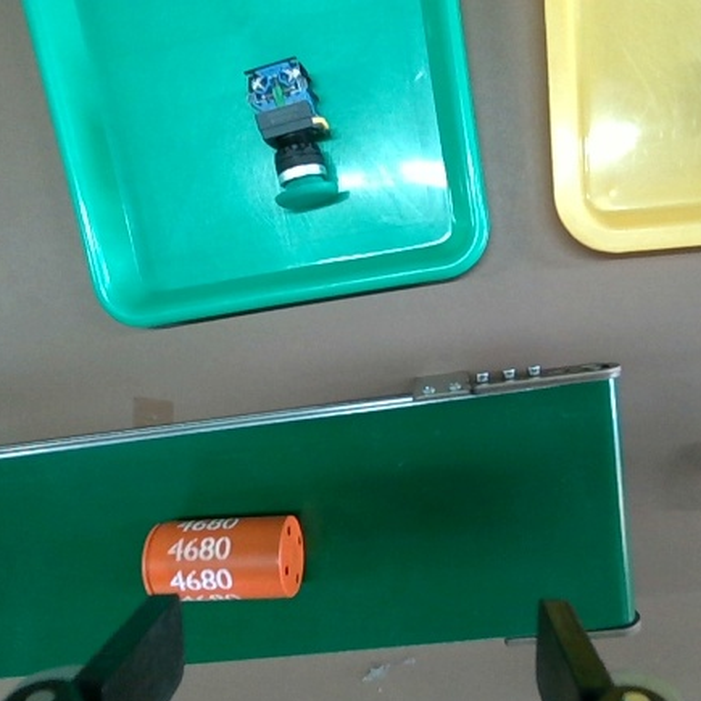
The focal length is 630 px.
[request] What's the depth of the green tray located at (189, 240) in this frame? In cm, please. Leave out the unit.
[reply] 41.1
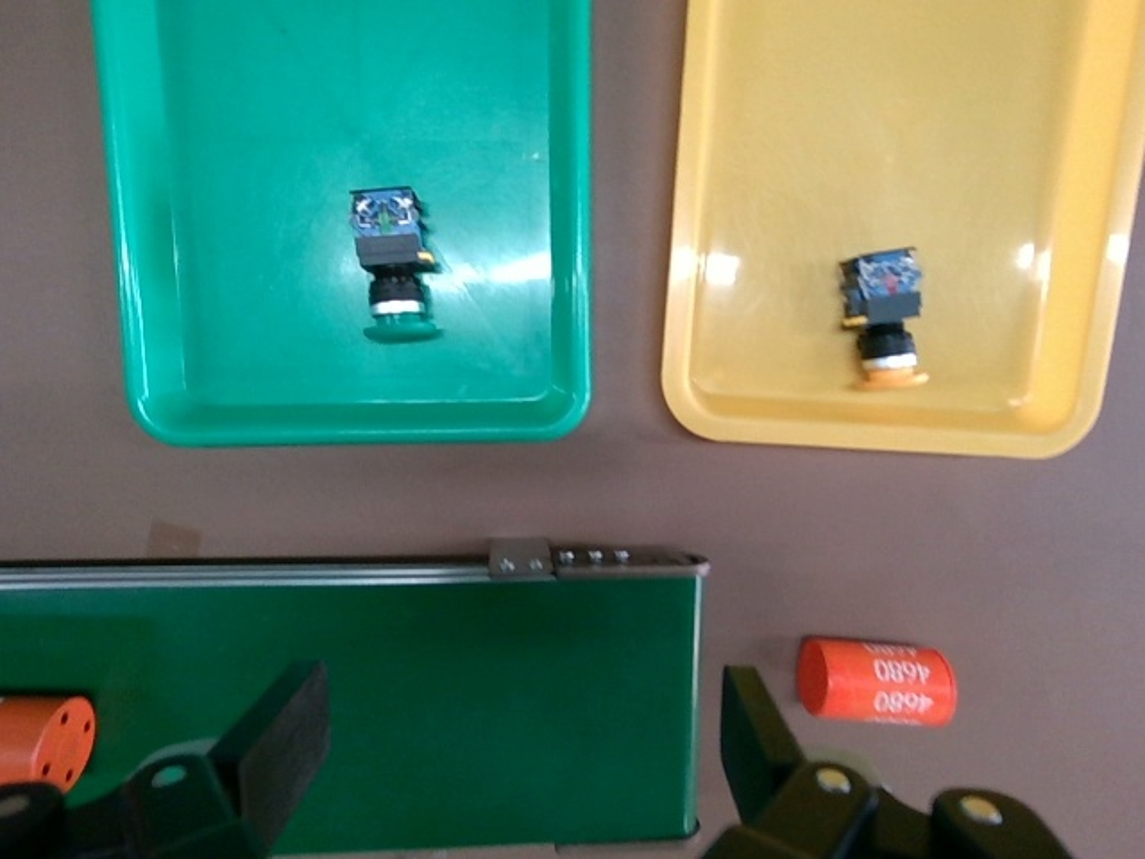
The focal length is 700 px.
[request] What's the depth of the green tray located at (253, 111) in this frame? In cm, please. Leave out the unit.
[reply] 38.1
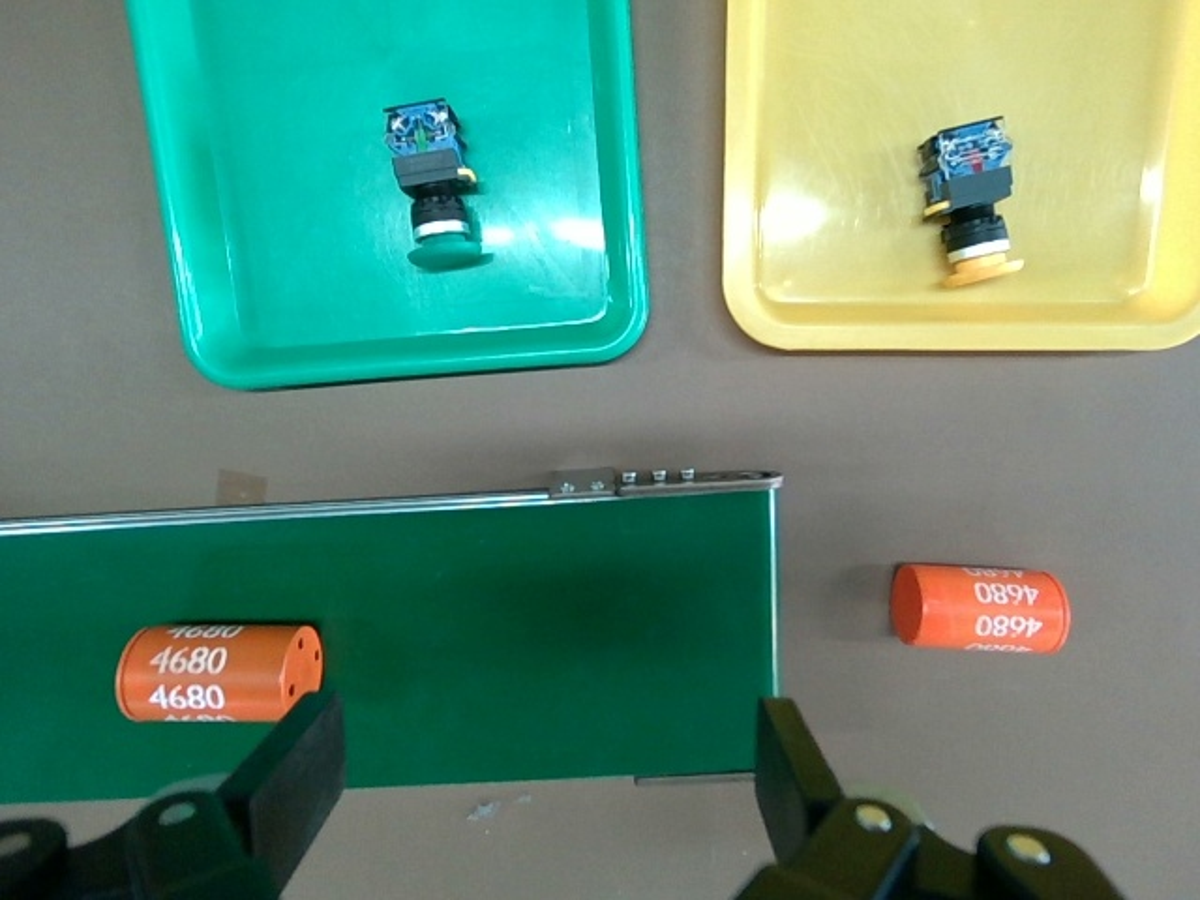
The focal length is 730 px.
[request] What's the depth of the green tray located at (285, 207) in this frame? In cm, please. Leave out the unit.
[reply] 40.2
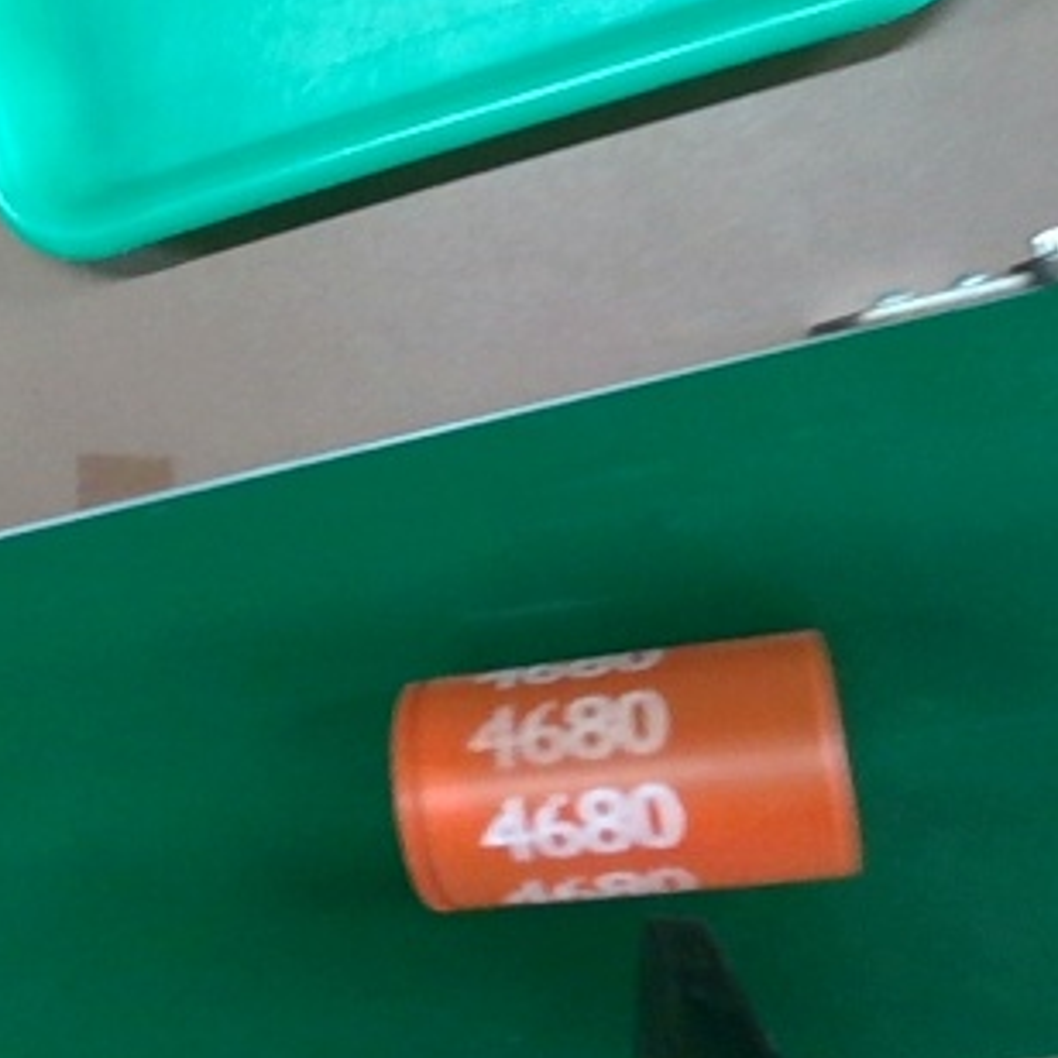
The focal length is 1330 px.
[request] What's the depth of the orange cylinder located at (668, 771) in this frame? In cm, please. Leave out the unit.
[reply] 22.6
